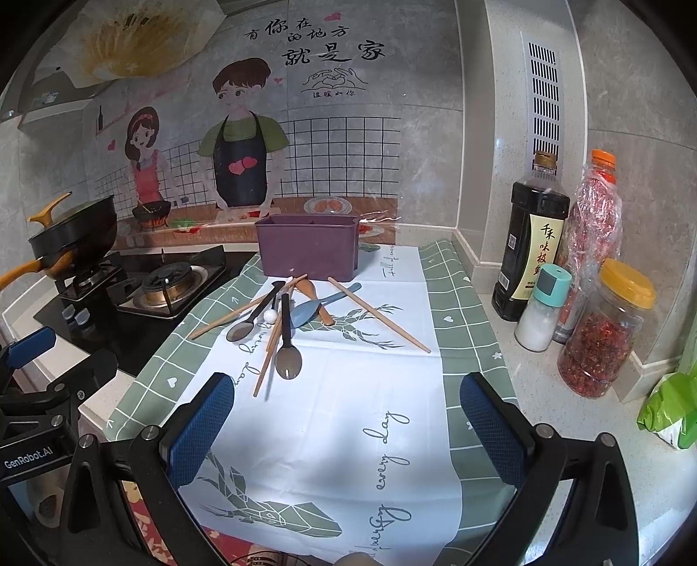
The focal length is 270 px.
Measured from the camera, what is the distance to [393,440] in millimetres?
223

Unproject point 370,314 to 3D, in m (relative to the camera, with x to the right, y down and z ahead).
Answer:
(0.034, 0.028, 0.402)

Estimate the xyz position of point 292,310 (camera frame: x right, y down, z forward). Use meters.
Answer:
(-0.081, 0.021, 0.392)

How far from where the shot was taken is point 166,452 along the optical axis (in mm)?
55

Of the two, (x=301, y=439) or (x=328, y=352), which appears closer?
(x=301, y=439)

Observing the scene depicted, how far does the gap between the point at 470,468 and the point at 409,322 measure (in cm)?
23.0

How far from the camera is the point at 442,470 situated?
0.607 feet

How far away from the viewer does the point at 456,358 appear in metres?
0.305

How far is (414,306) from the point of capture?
416 millimetres

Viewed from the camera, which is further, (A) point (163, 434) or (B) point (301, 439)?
(B) point (301, 439)

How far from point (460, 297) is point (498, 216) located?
155mm

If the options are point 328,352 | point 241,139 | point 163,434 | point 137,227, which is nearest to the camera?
point 163,434

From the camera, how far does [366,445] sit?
0.721 ft

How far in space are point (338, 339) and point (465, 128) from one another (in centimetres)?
51.7

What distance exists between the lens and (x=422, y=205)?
23.03 inches

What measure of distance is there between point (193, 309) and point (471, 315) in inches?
17.13

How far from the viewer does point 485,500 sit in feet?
0.482
